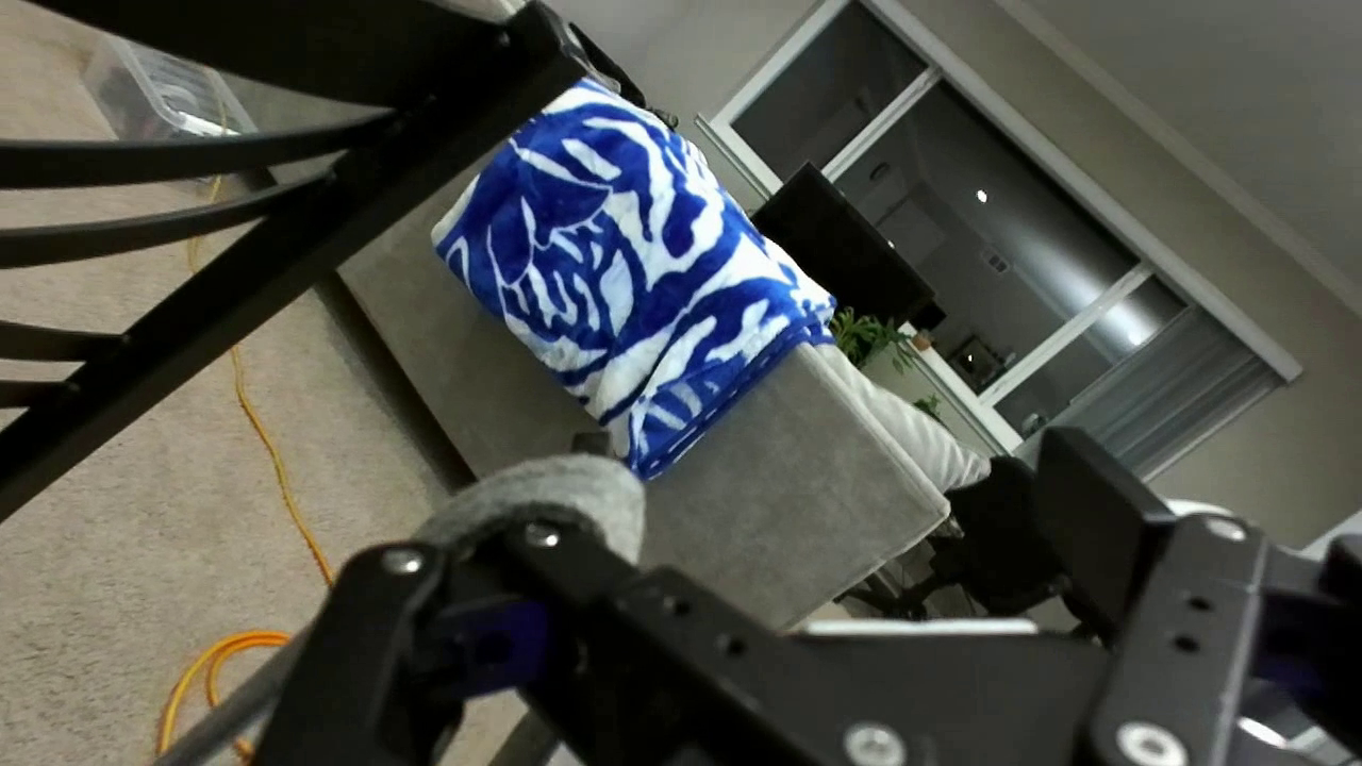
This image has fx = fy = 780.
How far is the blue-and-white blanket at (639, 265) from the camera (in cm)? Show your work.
Physical size ≈ 41.4 cm
Edges: (538, 358), (723, 190)
Size in the image = √((723 - 538)² + (358 - 190)²) = 250 px
Distance = focal length · physical size / size in the image = 780 · 41.4 / 250 = 129.2 cm
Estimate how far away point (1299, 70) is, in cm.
285.2
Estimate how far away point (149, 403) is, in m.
0.376
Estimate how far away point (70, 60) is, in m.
1.688
